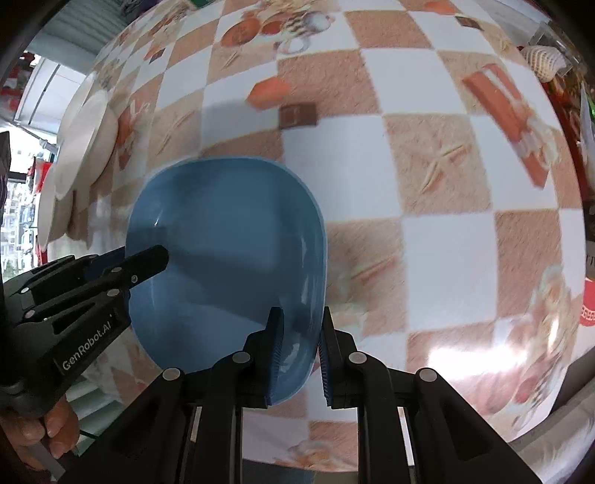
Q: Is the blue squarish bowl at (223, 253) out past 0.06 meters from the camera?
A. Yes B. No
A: A
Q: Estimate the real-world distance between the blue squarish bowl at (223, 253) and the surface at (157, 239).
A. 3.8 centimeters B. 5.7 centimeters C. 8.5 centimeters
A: B
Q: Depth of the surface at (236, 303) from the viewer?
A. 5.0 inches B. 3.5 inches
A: A
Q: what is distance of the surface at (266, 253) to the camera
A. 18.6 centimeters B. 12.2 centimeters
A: B
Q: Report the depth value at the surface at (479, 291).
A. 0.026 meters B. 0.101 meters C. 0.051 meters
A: B
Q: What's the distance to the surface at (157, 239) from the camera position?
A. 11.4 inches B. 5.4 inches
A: B
